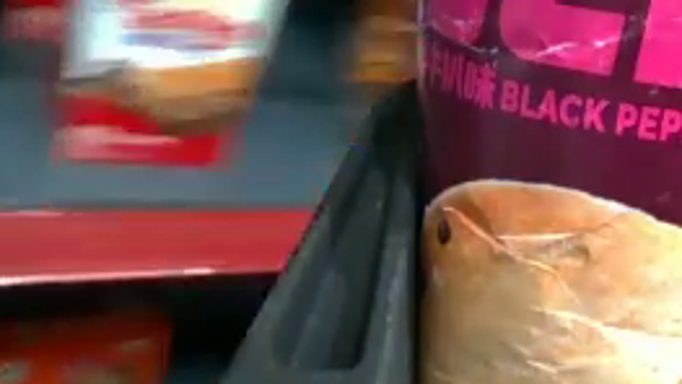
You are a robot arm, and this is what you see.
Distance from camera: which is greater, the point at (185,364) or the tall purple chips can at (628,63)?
The point at (185,364).

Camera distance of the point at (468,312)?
3.6 inches.

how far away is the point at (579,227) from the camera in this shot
3.2 inches.

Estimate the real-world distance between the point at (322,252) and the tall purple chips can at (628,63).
1.5 inches.

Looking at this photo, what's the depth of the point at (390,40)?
27.4 inches.

